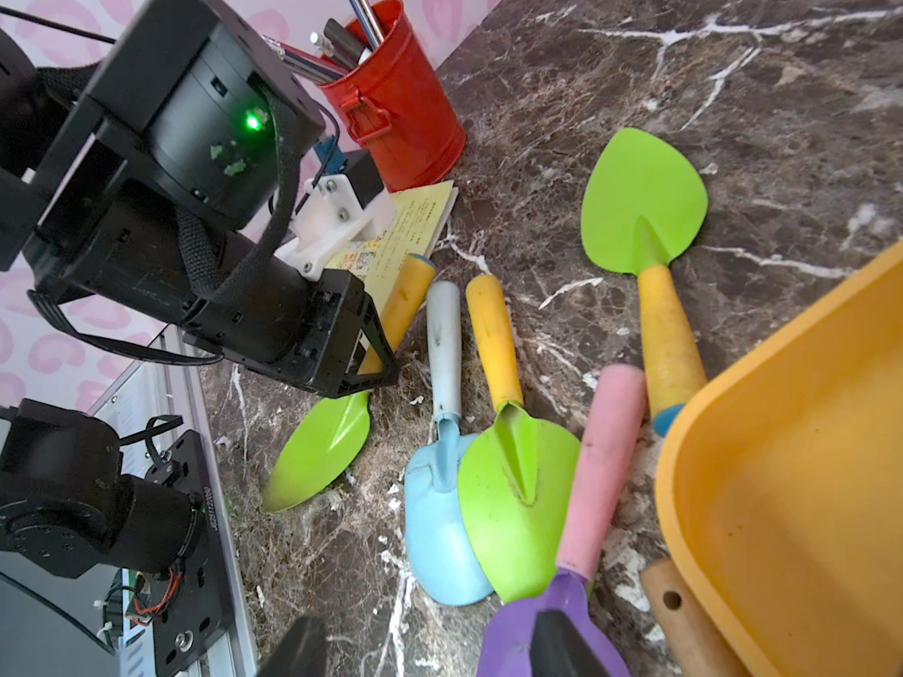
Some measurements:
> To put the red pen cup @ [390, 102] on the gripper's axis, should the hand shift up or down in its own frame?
up
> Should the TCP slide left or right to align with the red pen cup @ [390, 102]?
left
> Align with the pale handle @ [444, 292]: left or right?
right
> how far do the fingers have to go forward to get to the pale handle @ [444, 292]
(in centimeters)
25.3 centimeters
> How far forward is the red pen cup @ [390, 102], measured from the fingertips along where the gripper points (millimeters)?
367 millimeters
